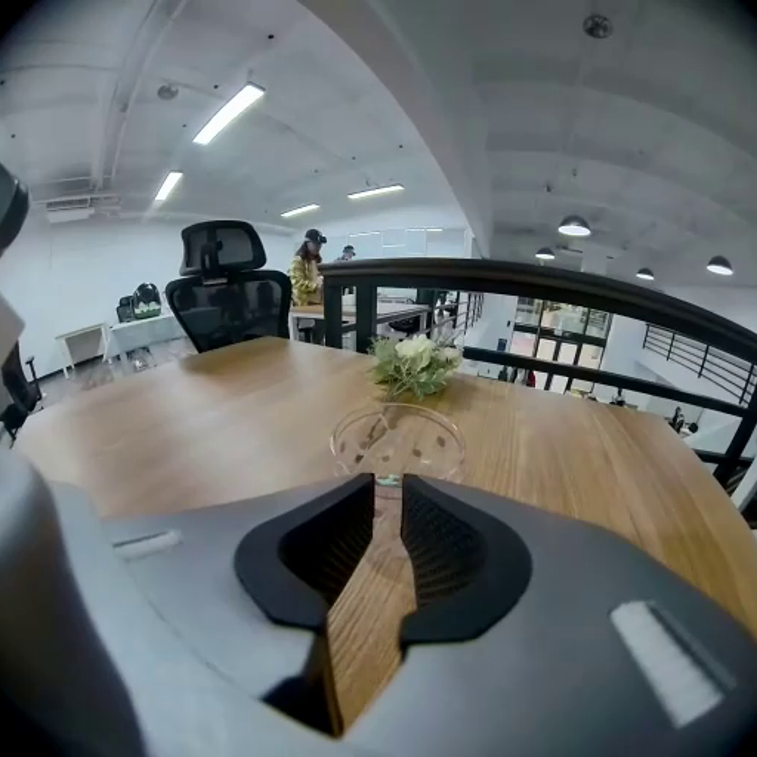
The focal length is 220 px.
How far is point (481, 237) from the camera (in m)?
4.19
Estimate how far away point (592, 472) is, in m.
0.21
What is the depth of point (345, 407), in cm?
34.9
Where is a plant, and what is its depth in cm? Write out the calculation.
Position in the image: (417, 364)
Edges: (373, 370), (460, 361)
Span in the image = sqrt((460 - 373)^2 + (370 - 361)^2) = 87 px
Physical span ≈ 16.9 cm
Distance from the camera = focal length * physical span / span in the image = 220 * 16.9 / 87 = 42.7 cm
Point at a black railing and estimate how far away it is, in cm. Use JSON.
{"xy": [433, 274], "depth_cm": 56.5}
